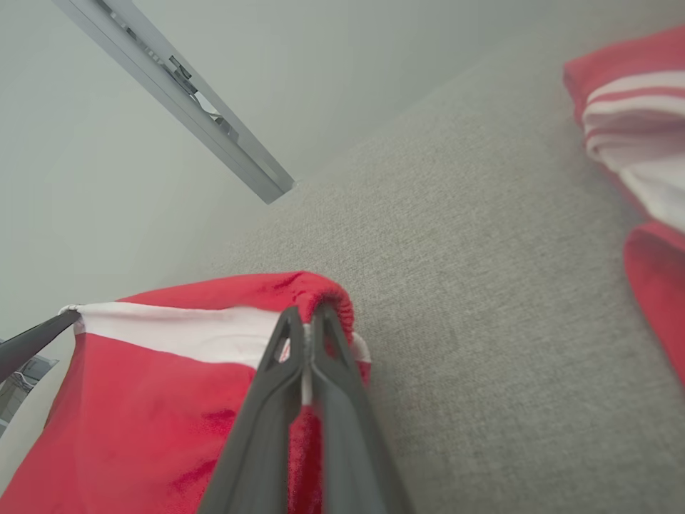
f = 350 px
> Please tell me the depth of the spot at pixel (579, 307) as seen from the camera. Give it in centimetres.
11.7
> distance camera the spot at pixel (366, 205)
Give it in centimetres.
23.4
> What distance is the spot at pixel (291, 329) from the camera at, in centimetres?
9.3
